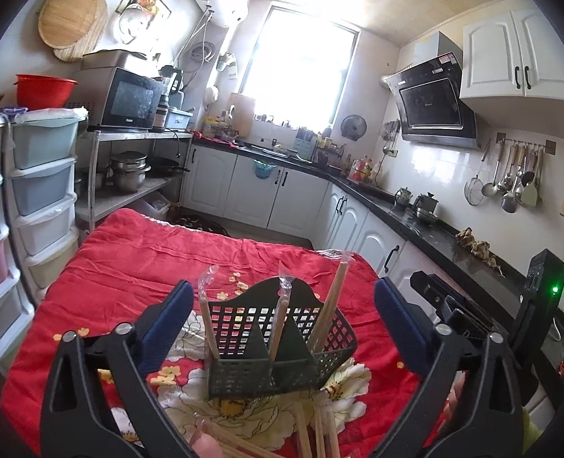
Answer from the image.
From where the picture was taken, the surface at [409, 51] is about 1633 millimetres away.
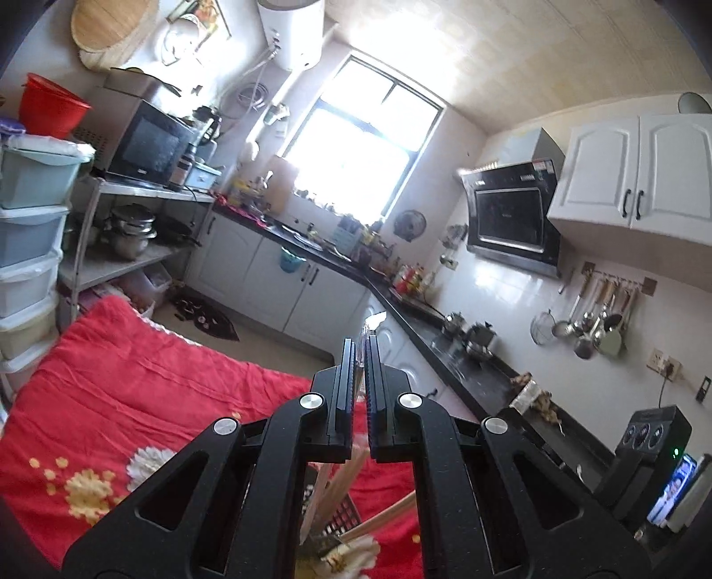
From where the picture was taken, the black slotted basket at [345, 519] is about 240 millimetres away.
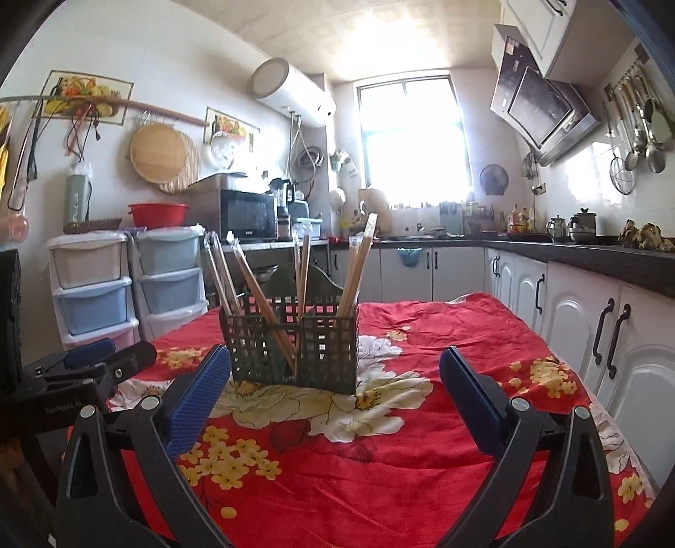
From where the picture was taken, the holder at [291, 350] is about 307 millimetres away.
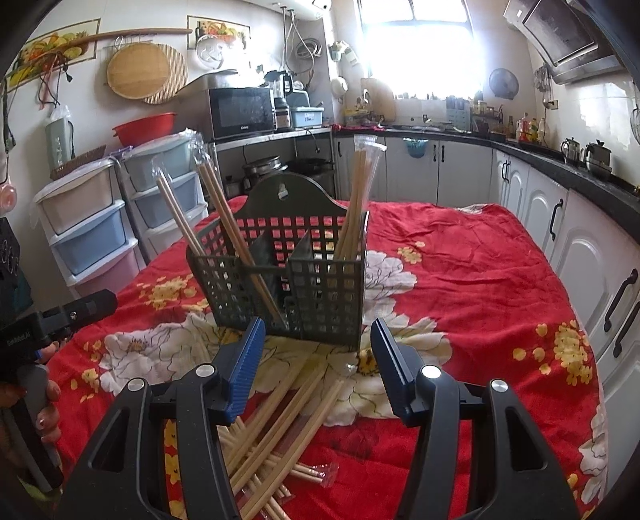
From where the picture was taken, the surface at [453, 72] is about 1470 millimetres away.
